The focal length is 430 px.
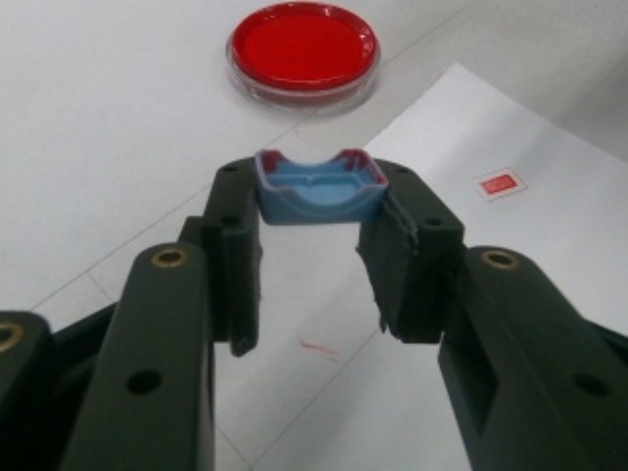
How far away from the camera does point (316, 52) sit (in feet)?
0.723

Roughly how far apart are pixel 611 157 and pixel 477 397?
0.187 meters

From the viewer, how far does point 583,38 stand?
10.32 inches

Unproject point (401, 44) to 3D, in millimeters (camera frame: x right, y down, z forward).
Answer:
(50, -111, 250)

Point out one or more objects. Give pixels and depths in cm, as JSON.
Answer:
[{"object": "paper sheet", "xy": [552, 244], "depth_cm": 17.6}, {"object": "red dish", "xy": [305, 50], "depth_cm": 22.0}, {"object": "red label", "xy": [497, 183], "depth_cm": 19.2}, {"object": "shallow blue cap", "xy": [318, 187], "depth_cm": 8.1}]

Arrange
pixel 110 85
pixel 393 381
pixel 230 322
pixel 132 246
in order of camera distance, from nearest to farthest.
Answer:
pixel 230 322, pixel 393 381, pixel 132 246, pixel 110 85

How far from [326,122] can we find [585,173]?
0.119m

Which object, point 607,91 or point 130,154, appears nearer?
point 130,154

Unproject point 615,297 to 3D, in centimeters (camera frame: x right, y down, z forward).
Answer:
(11.0, 2.3, 16.4)

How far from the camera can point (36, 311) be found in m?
0.145

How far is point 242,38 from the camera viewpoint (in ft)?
0.721

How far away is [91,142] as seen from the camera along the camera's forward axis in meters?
0.193

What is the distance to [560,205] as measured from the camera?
18.7cm

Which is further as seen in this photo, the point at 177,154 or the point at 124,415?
the point at 177,154

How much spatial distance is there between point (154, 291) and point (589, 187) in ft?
0.646

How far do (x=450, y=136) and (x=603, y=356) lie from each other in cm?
16.7

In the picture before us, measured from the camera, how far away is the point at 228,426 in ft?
0.422

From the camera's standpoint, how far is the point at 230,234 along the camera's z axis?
0.074m
